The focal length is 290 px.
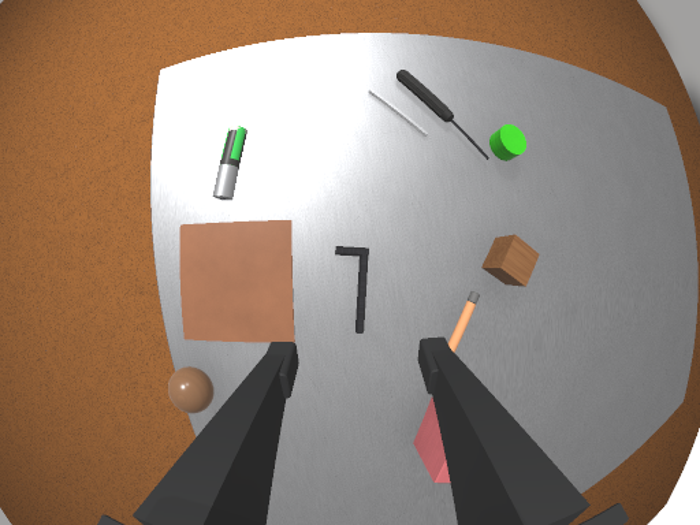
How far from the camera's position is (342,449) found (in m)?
0.247

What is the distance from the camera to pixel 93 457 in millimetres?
873

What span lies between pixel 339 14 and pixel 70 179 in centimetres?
146.0

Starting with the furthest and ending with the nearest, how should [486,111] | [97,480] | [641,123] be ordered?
[97,480], [641,123], [486,111]

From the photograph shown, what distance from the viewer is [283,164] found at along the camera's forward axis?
245mm

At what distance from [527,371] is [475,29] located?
158.1 cm

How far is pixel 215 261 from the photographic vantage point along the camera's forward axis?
0.236 m

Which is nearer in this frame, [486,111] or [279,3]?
[486,111]

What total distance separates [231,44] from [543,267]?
1381mm

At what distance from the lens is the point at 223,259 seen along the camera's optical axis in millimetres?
237

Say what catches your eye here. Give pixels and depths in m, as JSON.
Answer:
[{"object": "battery", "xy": [230, 163], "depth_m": 0.224}, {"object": "hex key", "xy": [361, 280], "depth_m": 0.244}, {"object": "tile", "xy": [237, 280], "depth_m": 0.238}, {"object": "ball", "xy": [190, 390], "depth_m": 0.199}, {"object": "pen", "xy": [464, 320], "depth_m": 0.249}, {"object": "cube", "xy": [510, 260], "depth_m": 0.227}]

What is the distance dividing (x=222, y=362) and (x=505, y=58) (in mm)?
464

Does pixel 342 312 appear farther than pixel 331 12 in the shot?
No

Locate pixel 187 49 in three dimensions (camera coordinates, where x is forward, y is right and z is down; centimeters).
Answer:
(94.2, -73.2, -96.0)

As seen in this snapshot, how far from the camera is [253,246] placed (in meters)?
0.239

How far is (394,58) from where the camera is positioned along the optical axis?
25.5 cm

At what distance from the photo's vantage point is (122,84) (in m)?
0.911

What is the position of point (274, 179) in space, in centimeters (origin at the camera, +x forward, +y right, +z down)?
(24.4, -6.6, -7.2)
